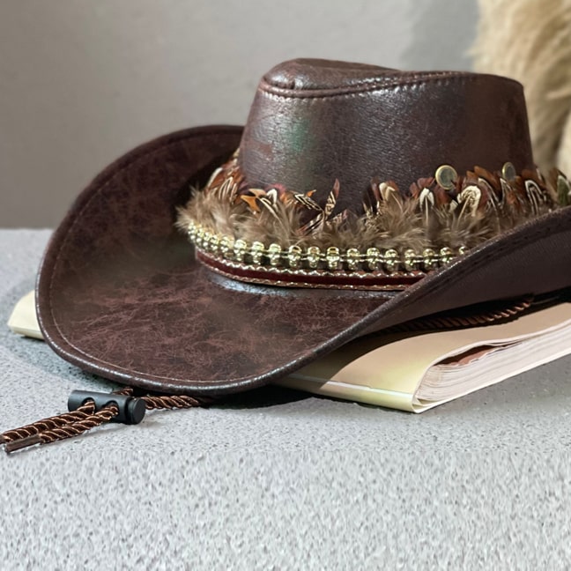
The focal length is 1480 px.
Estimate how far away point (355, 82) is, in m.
0.811
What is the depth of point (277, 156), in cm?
82.9
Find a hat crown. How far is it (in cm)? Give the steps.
Location: (377, 125)
Edges: (242, 136), (525, 120)
Span in pixels = √((525 - 242)² + (136 - 120)²) = 283 px
Actual span ≈ 15.6 cm
Depth = focal length · actual span / span in pixels = 1480 · 15.6 / 283 = 81.6 cm
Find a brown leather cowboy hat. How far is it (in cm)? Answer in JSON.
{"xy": [328, 227], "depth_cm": 80.6}
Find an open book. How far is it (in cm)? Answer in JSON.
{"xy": [432, 356], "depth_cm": 75.1}
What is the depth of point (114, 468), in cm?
68.8
